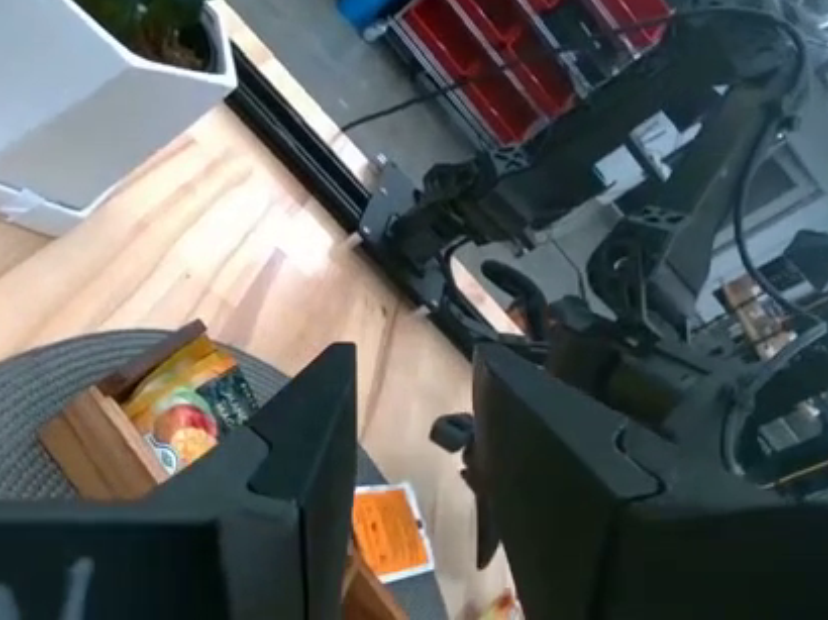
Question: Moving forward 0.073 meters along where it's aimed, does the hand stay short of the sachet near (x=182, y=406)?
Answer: yes

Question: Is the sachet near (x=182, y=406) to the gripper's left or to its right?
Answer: left

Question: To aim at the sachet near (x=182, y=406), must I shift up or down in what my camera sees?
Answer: down

